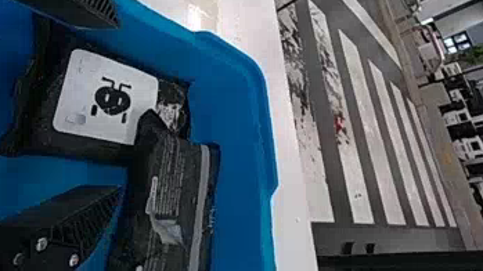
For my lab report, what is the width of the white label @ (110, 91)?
approximately 5.8 cm
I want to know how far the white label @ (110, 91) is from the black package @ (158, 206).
approximately 8.6 cm
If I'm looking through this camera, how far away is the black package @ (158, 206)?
approximately 20.3 cm
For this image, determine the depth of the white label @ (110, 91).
approximately 20.9 cm
